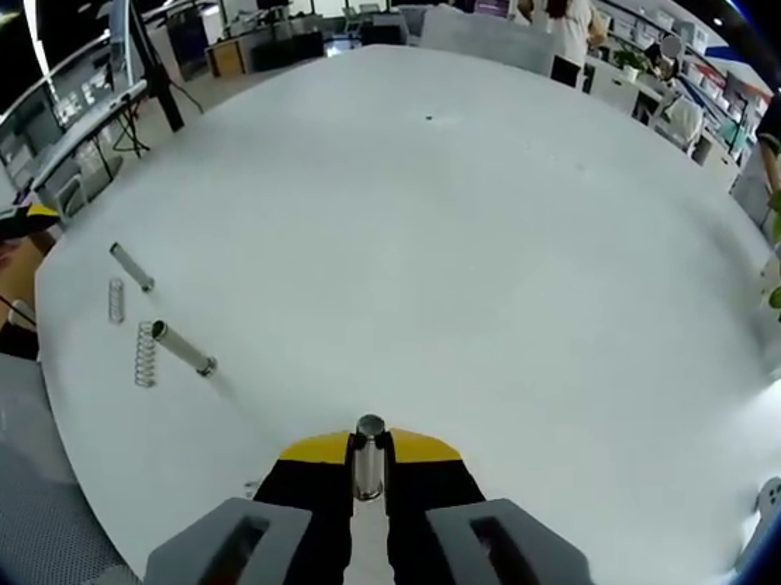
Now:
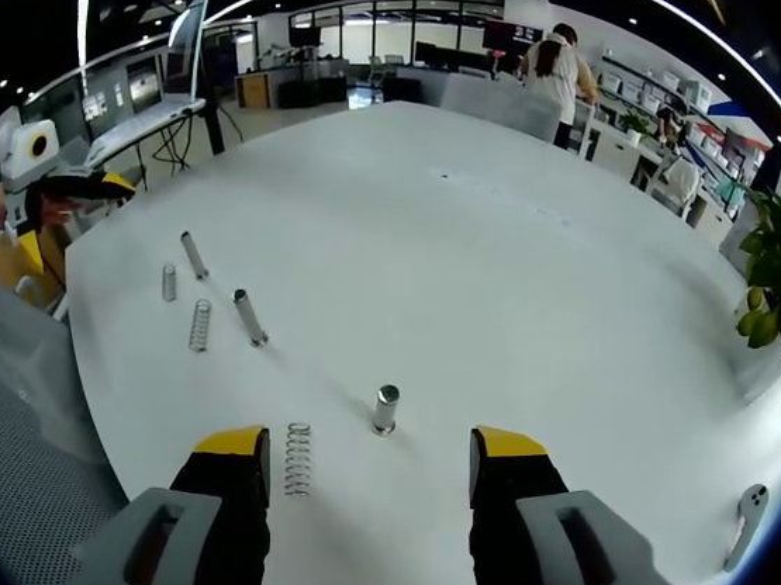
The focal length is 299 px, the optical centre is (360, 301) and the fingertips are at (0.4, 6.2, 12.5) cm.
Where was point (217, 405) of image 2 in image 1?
[173, 446]
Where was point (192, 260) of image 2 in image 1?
[131, 273]
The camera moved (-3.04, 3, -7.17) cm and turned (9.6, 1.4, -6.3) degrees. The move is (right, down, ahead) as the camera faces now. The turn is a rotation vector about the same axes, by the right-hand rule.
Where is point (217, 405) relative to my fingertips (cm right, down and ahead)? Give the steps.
In image 1: (173, 446)
Lens distortion: too large to triangulate
Estimated depth ≈ 20.3 cm
Right of the camera ≈ -11.1 cm
Down from the camera ≈ 8.1 cm
Offset = (right, down, depth) − fingertips = (-11.1, 8.1, 20.3) − (0.4, 6.2, 12.5) = (-11.5, 1.9, 7.8) cm
Is that point where the fingertips would close? no
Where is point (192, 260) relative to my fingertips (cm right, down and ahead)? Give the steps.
In image 1: (131, 273)
Lens distortion: too large to triangulate
Estimated depth ≈ 28.0 cm
Right of the camera ≈ -18.0 cm
Down from the camera ≈ -4.4 cm
Offset = (right, down, depth) − fingertips = (-18.0, -4.4, 28.0) − (0.4, 6.2, 12.5) = (-18.4, -10.6, 15.5) cm
Is that point where the fingertips would close? no
